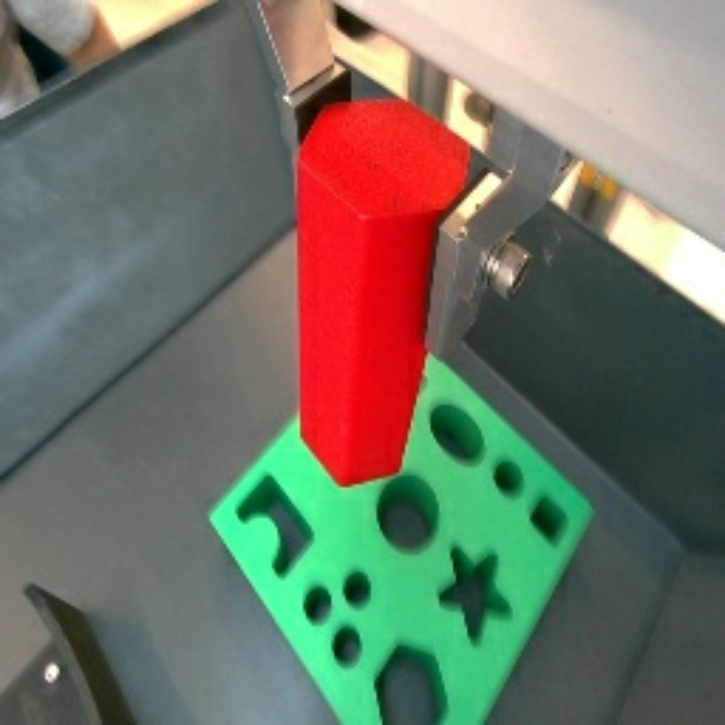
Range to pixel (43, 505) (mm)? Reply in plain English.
In camera coordinates, pixel (43, 505) has a depth of 424 mm.
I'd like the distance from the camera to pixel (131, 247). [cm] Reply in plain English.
Pixel (131, 247) appears at a camera distance of 48.5 cm.
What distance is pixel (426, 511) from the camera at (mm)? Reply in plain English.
From the viewpoint of this photo, pixel (426, 511) is 406 mm away.
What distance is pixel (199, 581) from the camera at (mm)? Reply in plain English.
The camera sees pixel (199, 581) at a depth of 394 mm.
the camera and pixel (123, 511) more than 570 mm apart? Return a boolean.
False
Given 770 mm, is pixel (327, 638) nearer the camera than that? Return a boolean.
True
